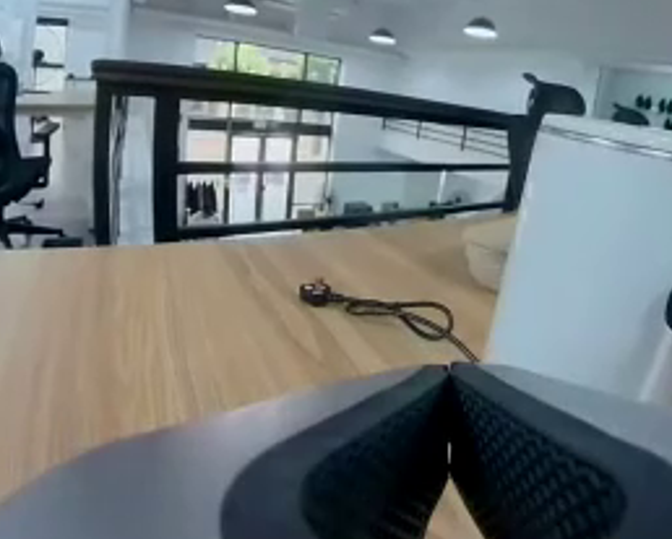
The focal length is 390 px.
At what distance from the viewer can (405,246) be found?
0.68 meters

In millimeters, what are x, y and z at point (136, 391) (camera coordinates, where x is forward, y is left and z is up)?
(340, 169, -107)

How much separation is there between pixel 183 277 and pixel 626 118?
1869 millimetres

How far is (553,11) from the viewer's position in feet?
13.88

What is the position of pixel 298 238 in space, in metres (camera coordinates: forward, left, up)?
(0.678, 0.064, 0.051)

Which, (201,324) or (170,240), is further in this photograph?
(170,240)

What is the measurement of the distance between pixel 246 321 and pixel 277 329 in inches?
1.42

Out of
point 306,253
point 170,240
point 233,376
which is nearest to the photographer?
point 233,376

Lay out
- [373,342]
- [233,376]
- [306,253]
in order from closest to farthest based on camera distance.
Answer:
[233,376], [373,342], [306,253]

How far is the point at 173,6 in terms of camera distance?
5293 millimetres

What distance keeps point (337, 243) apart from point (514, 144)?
910mm

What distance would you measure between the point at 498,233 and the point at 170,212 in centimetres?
77.7

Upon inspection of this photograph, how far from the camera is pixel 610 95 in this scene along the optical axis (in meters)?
4.34

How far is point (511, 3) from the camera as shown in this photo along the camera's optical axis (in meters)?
4.64

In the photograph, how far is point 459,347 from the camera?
1.376 feet

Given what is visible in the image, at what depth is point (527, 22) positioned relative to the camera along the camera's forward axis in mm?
4578

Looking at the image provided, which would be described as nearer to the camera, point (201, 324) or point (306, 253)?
point (201, 324)

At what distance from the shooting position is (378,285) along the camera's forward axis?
0.55 m

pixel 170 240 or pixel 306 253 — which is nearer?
pixel 306 253

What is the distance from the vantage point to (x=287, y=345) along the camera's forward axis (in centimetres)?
41.9

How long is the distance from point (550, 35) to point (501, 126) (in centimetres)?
484.9

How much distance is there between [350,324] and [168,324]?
19.4cm

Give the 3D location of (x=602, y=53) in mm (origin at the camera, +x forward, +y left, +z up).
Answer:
(3929, -3586, 2876)
